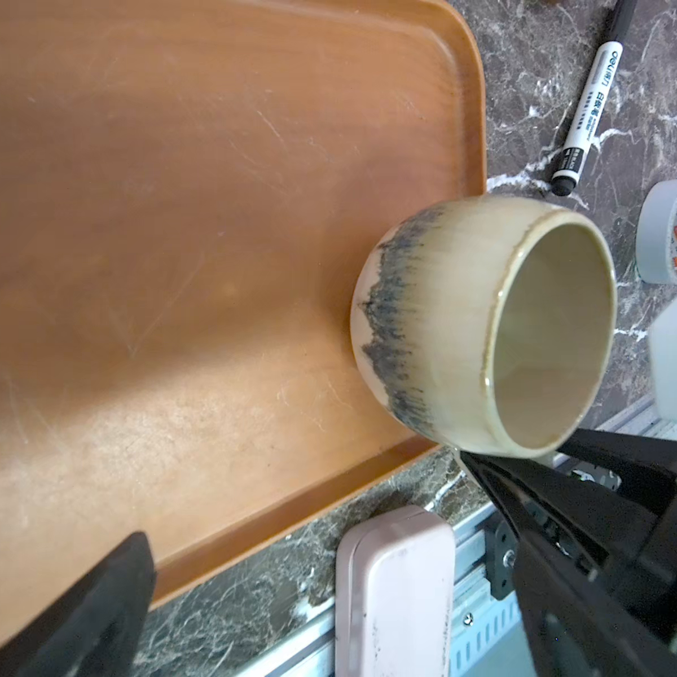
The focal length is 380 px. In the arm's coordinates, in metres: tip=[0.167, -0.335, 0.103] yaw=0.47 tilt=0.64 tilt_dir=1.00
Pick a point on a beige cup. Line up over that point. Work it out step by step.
Beige cup: at (435, 321)
Spot straight below the gripper: (222, 431)
Error right in the picture ≈ 0.053 m
Error up in the picture ≈ 0.049 m
Picture right, in the arm's axes = (cos(yaw), sin(yaw)) = (cos(0.47), sin(0.47)) = (0.892, 0.453)
Picture up, in the arm's axes = (-sin(yaw), cos(yaw)) = (-0.453, 0.892)
Move = error right × picture right + error up × picture up = 0.053 × (0.892, 0.453) + 0.049 × (-0.453, 0.892) = (0.025, 0.068) m
New position = tip + move = (0.167, -0.335) + (0.025, 0.068) = (0.192, -0.267) m
Length of the move = √(0.025² + 0.068²) = 0.072 m
Lined up to begin with (within 0.02 m)? 0.072 ≥ 0.02, so no
